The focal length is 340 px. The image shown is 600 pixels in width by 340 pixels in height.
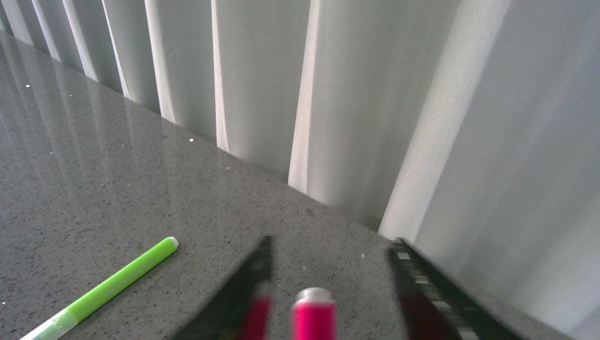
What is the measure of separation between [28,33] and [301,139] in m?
0.82

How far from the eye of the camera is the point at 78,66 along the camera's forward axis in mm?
685

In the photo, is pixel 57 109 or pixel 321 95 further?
pixel 57 109

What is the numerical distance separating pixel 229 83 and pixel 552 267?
0.40 metres

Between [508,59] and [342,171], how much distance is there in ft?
0.64

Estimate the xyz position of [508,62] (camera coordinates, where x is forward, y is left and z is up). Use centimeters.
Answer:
(24.3, -15.5, 8.0)

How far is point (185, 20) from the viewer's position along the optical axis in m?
0.43

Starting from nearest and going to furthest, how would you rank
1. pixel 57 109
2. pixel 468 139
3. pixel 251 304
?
pixel 251 304
pixel 468 139
pixel 57 109

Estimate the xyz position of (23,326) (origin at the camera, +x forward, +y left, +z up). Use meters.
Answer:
(0.252, 0.221, -0.124)

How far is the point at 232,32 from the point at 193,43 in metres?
0.08

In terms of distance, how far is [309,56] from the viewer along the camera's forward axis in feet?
1.13

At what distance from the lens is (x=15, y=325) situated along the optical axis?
0.25 m

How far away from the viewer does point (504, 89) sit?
254mm

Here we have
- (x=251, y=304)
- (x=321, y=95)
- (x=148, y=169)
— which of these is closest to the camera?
(x=251, y=304)

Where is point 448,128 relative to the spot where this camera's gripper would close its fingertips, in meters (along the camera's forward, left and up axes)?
(0.194, -0.122, 0.059)

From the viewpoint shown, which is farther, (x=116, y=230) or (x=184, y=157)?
(x=184, y=157)

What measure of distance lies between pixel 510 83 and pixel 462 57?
41 mm

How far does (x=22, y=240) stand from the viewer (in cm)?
32.3

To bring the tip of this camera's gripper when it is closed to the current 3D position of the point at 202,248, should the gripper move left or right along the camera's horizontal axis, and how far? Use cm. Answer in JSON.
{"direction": "left", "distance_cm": 10.8}

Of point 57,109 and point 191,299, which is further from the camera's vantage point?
point 57,109

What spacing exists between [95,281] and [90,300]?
0.03 meters

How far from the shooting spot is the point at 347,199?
1.299 feet

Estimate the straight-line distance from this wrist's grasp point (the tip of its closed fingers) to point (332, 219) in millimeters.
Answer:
311

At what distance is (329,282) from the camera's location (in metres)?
0.33

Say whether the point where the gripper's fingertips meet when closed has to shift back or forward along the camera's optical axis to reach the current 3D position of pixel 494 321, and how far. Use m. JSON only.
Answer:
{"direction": "back", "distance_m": 0.036}

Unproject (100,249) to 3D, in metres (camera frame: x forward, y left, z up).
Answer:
(0.325, 0.199, -0.079)

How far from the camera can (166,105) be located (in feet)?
1.72
